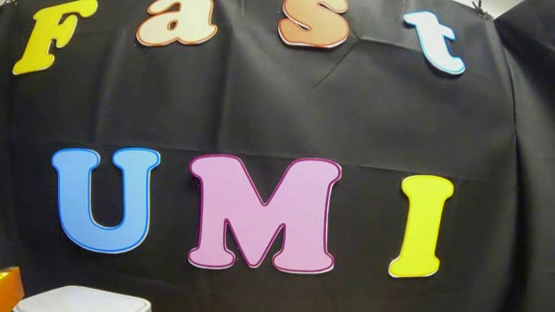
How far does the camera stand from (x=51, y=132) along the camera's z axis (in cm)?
67.9

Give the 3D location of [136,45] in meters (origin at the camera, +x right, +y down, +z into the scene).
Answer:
(-0.385, -0.368, 0.754)

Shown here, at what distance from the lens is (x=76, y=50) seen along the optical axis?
2.326 ft

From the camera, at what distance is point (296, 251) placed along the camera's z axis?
27.45 inches

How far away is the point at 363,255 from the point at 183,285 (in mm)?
469

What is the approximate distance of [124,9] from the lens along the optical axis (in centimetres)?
73.2

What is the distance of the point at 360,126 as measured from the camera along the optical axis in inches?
29.25

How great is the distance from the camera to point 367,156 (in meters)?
0.731

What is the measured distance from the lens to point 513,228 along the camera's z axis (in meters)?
0.717

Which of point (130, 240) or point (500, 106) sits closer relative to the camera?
point (130, 240)

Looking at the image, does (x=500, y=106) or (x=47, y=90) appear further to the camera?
(x=500, y=106)

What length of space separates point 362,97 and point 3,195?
110.1cm

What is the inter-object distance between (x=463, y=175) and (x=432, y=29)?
1.702 feet

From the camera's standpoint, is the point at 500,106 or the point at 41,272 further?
the point at 500,106

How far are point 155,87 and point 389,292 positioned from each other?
864 mm

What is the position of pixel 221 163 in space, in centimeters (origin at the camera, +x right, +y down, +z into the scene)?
(-13.1, 1.9, 71.4)

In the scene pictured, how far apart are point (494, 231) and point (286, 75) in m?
0.774

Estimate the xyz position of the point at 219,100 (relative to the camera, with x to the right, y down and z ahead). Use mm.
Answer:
(-139, -156, 736)

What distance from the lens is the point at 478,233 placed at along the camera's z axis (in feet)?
2.341

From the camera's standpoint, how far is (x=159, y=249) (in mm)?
701

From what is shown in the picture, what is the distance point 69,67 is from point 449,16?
119.8cm
